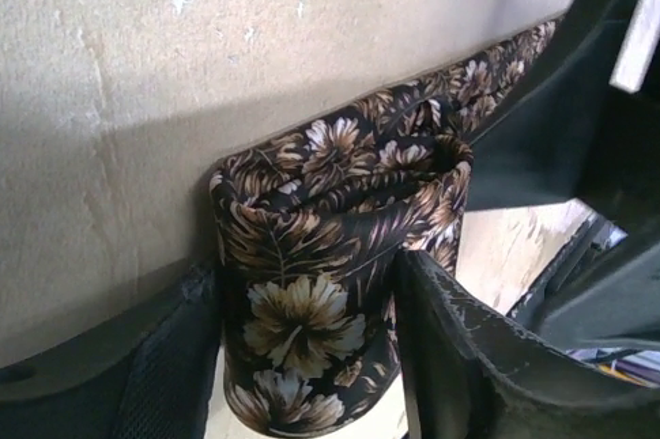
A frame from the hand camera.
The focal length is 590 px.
Question: Report fingertip-to-small coil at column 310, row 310 range. (in millimeters)
Answer: The small coil lies roughly 16 millimeters from the fingertips.

